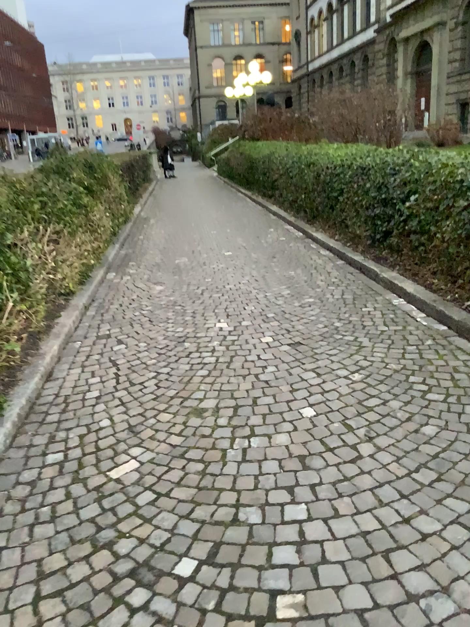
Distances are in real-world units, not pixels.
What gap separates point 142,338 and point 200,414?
1471 millimetres

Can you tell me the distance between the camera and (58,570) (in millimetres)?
1923

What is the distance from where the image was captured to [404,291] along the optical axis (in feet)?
16.4

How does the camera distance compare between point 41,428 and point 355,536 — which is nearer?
point 355,536

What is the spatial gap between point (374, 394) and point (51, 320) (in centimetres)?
299

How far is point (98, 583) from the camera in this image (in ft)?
6.07

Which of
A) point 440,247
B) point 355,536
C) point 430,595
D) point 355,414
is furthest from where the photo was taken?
point 440,247

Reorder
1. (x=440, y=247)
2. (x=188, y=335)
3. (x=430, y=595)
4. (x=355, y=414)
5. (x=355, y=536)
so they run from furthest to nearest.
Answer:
(x=440, y=247) → (x=188, y=335) → (x=355, y=414) → (x=355, y=536) → (x=430, y=595)

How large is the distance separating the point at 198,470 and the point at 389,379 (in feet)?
4.52

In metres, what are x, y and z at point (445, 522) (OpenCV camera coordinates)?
(0.82, 0.83, 1.99)

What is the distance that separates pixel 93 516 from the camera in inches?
86.3

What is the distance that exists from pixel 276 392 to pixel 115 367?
4.18 feet

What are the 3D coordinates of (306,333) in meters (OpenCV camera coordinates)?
(0.57, 0.21, 4.07)

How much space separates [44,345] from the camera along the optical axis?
13.6 feet

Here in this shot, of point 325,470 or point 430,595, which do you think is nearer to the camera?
point 430,595

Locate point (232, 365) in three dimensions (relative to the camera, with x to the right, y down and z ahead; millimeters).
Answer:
(-10, 407, 3615)

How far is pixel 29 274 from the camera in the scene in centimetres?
408

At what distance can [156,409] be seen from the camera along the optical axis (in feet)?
10.2

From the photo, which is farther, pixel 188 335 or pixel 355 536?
pixel 188 335

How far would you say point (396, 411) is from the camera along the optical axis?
2.81 meters

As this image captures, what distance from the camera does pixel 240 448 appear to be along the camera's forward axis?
103 inches

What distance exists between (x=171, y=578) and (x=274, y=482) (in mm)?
644

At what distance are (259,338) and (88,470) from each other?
1.85 metres
